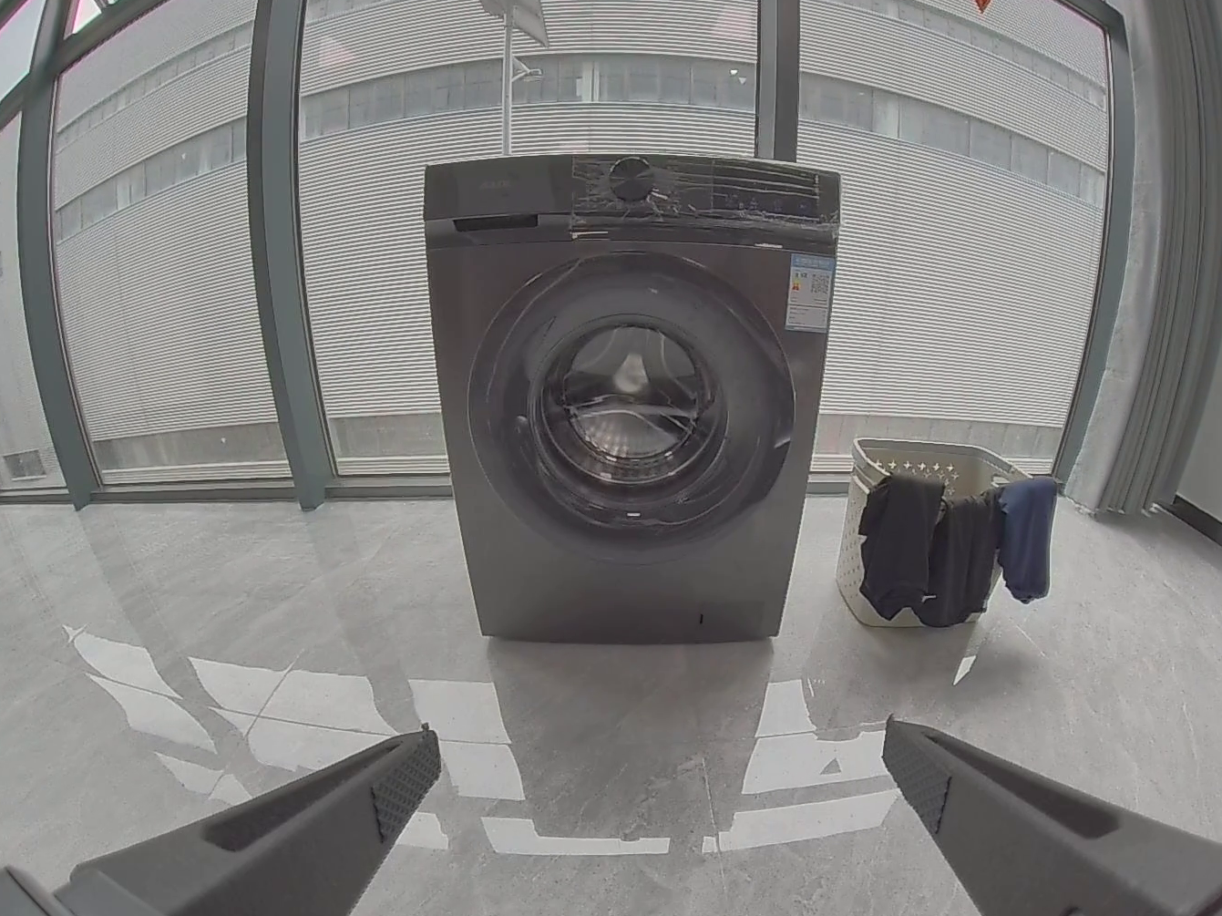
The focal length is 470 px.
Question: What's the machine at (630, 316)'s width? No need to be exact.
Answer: approximately 58 centimetres

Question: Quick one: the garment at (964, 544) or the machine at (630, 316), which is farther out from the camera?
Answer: the garment

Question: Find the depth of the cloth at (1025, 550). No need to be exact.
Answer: approximately 78 centimetres

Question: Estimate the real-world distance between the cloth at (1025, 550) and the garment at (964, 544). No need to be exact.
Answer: approximately 15 centimetres

